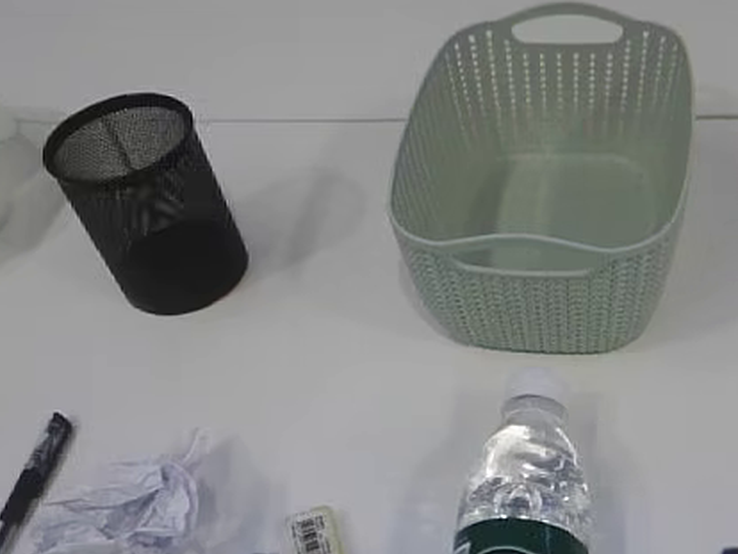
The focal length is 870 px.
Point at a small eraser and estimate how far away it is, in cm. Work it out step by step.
Position in the image: (316, 544)
Endpoints: (292, 551), (340, 537)
Size in pixels = sqrt((340 - 292)^2 + (551 - 537)^2) = 50 px
Actual size: about 2.3 cm
Depth = focal length * actual size / size in pixels = 870 * 2.3 / 50 = 40.0 cm
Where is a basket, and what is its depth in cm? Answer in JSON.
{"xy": [539, 191], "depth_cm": 57.7}
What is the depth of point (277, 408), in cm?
48.7
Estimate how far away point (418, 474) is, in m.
0.451
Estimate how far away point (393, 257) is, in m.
0.554
